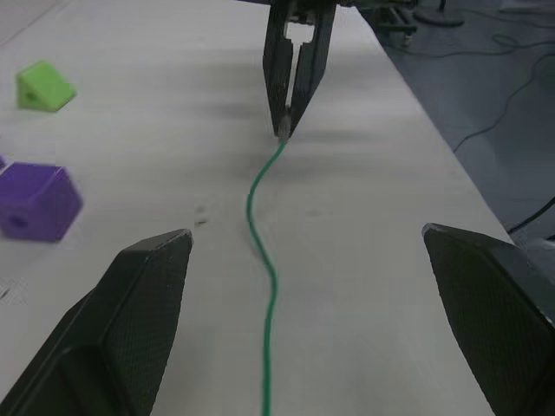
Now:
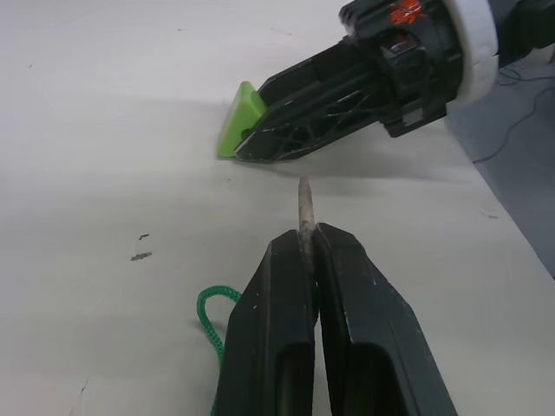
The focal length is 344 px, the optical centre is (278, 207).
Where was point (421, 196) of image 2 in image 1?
[397, 162]
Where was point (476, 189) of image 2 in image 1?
[440, 154]
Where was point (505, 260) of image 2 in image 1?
[458, 203]
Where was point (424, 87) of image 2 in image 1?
moved
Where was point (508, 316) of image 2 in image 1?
hidden
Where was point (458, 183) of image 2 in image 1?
[426, 150]
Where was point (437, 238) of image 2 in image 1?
[408, 191]
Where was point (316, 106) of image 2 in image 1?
moved
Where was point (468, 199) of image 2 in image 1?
[434, 162]
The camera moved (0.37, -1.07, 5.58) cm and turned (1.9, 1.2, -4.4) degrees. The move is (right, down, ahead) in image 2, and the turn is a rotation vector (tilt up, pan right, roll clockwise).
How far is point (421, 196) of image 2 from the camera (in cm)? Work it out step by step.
Match in image 1: (397, 162)
Lens distortion: small
Without the rotation = (397, 162) rotated by (-1.9, -1.2, 4.4) degrees = (391, 183)
Shift in x = 391 - 421 = -30 px
Pixels from centre = 391 - 278 = 113 px
Depth = (focal length * move right - pixels from centre * move ahead) / shift = (344 * 0.37 - 113 * 5.58) / (-30) = (127.28 - 630.54) / (-30) = -503.26 / (-30) = 16.8 cm
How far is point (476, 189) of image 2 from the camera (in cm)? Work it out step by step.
Match in image 1: (440, 154)
Lens distortion: small
Without the rotation = (440, 154) rotated by (-1.9, -1.2, 4.4) degrees = (434, 178)
Shift in x = 434 - 476 = -42 px
Pixels from centre = 434 - 278 = 156 px
Depth = (focal length * move right - pixels from centre * move ahead) / shift = (344 * 0.37 - 156 * 5.58) / (-42) = (127.28 - 870.48) / (-42) = -743.2 / (-42) = 17.7 cm
